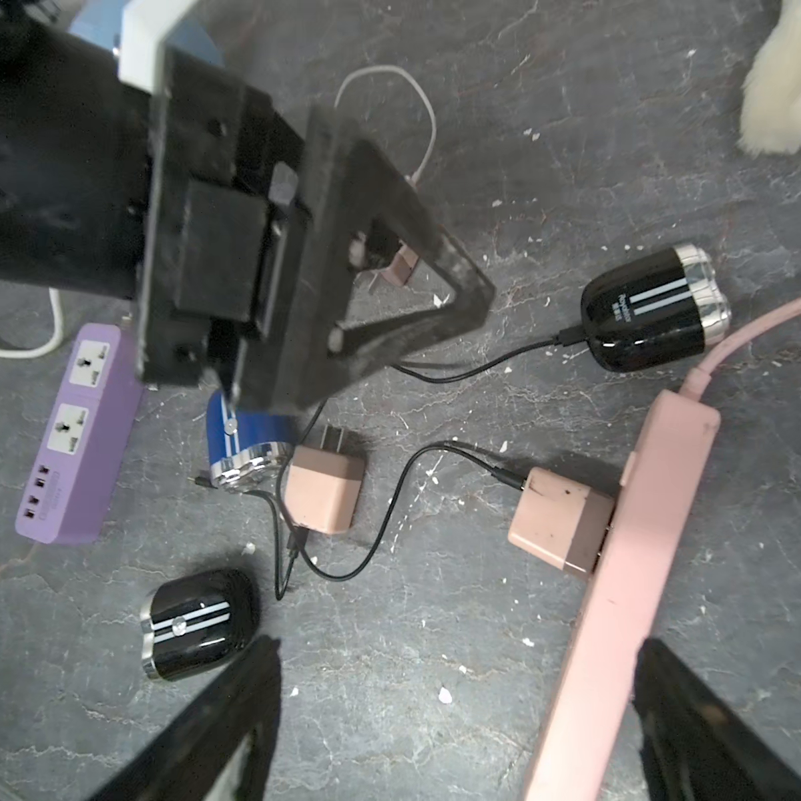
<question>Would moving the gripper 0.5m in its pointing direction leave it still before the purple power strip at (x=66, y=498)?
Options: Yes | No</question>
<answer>No</answer>
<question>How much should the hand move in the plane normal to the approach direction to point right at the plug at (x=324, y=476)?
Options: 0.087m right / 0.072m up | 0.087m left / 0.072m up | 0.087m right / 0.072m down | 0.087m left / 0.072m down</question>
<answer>0.087m left / 0.072m down</answer>
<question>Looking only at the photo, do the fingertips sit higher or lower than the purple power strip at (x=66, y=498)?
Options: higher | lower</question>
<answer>lower</answer>
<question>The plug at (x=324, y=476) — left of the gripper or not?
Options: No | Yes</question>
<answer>Yes</answer>
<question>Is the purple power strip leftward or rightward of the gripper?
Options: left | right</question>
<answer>left</answer>
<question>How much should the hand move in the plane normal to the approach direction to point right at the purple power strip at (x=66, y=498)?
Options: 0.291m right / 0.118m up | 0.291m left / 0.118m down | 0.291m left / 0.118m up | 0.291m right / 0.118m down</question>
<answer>0.291m left / 0.118m down</answer>
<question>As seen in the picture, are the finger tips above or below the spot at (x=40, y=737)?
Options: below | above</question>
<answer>above</answer>
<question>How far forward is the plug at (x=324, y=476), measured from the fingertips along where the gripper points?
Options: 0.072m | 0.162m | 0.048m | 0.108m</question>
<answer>0.162m</answer>
